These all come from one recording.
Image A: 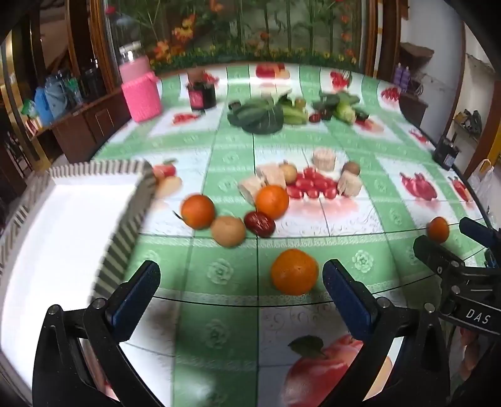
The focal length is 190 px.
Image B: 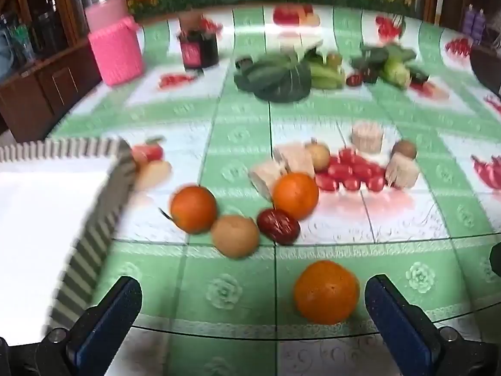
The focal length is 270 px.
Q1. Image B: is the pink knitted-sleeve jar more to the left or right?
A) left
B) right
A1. A)

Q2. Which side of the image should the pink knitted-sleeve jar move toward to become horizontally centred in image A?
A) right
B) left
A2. A)

